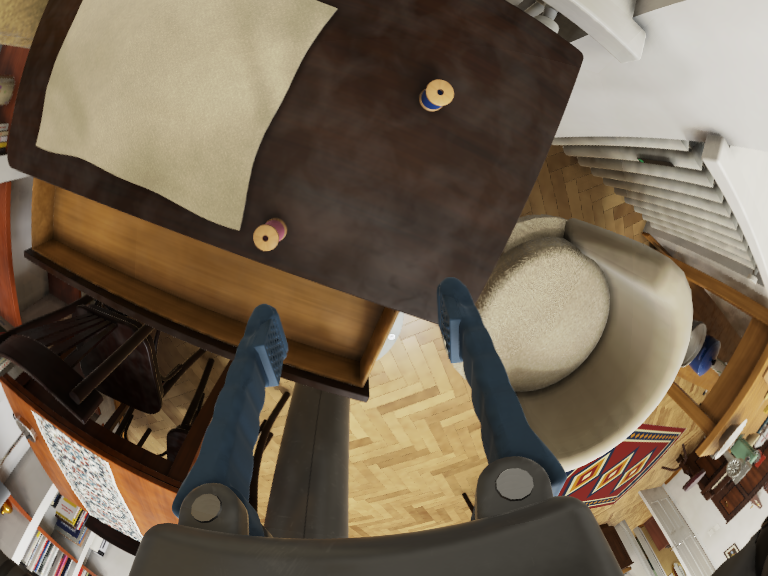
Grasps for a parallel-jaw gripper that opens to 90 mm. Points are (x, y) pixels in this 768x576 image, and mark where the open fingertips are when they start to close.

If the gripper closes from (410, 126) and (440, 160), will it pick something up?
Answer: No

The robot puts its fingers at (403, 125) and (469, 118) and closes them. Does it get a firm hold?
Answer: No

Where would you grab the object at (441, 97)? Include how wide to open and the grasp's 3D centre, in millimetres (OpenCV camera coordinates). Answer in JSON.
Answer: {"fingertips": [[417, 81], [448, 114]], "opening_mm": 49, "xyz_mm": [52, -202, 293]}

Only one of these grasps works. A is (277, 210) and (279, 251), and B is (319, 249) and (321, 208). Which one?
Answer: A

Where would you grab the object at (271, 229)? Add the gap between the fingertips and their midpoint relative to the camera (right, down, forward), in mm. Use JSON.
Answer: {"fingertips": [[259, 215], [287, 248]], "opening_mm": 49, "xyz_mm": [-124, -63, 338]}

